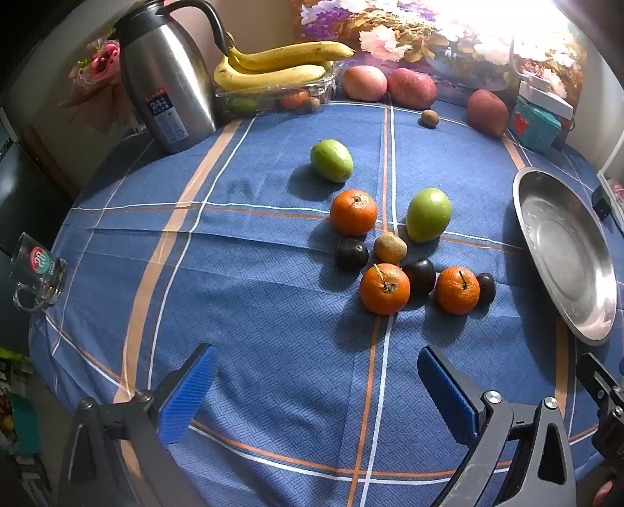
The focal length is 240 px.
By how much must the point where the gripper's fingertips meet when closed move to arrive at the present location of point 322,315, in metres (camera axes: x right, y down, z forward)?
(0.005, -0.004, 0.047)

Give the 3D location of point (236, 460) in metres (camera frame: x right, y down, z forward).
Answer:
(-0.060, 0.140, 0.134)

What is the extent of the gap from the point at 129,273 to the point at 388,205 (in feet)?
0.937

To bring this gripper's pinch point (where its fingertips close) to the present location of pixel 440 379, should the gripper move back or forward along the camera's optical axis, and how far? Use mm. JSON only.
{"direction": "back", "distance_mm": 50}

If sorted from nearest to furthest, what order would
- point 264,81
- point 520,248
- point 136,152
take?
point 520,248, point 264,81, point 136,152

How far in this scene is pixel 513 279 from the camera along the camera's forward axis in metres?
0.170

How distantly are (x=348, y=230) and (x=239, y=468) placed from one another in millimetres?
208

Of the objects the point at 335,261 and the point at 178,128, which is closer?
the point at 335,261

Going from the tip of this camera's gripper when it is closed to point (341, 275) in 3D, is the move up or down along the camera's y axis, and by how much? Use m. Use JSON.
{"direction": "up", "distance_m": 0.033}

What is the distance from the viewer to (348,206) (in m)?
0.179

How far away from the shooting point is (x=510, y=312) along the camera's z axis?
159 millimetres

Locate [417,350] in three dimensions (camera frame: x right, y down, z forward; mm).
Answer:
(75, 57, 160)

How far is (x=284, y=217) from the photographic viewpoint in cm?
21.6

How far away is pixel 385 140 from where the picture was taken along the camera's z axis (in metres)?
0.252

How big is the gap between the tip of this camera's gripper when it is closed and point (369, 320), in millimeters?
58

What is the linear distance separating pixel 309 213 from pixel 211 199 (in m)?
0.113

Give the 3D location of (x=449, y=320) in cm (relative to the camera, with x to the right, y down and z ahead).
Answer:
(10.5, 3.7, 16.5)

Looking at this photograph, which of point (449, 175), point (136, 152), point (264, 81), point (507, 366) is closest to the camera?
point (507, 366)

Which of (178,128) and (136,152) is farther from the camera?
(136,152)

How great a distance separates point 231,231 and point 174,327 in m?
0.105

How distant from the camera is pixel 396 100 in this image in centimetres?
28.7

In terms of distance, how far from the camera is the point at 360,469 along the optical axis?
127 millimetres

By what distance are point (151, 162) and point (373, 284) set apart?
1.285 feet

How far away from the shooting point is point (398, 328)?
16.8 centimetres

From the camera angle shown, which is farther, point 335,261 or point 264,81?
point 264,81

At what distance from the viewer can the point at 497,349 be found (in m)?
0.150

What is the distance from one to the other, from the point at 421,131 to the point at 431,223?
0.179 meters
